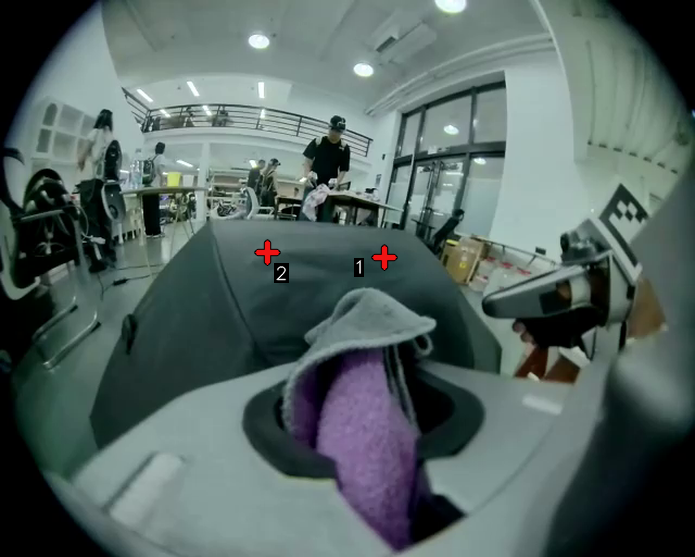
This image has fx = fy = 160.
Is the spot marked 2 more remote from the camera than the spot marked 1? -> No
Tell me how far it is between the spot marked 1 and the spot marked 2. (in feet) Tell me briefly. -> Roughly 0.5ft.
